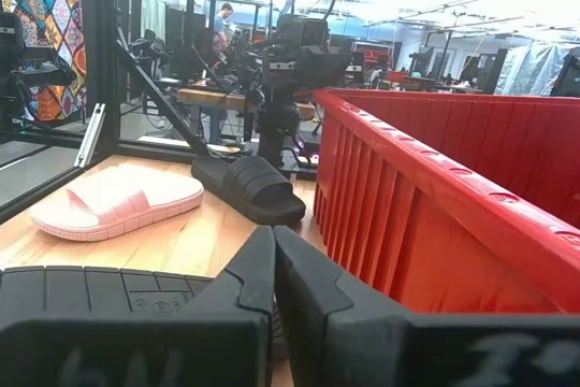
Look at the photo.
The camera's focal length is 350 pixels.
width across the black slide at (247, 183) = 9 cm.
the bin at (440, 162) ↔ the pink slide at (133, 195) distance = 39 cm.
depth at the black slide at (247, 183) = 56 cm.
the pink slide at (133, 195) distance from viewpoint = 47 cm.
